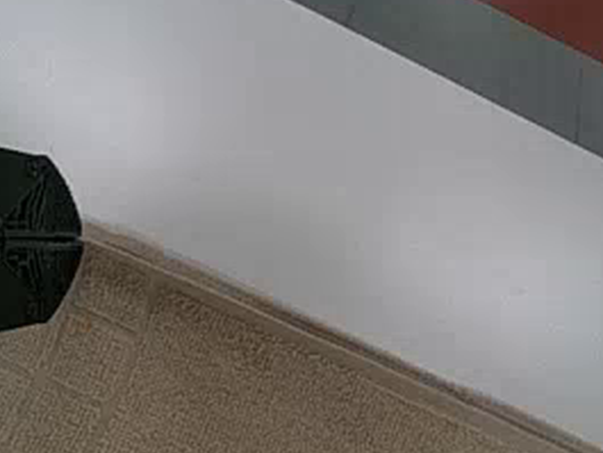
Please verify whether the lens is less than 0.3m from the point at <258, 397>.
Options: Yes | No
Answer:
Yes
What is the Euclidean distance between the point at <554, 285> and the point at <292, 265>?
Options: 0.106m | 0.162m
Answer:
0.162m
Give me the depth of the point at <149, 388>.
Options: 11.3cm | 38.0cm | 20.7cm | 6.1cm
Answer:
20.7cm
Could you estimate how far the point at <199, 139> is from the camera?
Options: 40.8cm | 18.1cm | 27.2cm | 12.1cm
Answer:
27.2cm
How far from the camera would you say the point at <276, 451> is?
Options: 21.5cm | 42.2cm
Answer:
21.5cm
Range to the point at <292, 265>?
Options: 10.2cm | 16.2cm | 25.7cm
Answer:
25.7cm
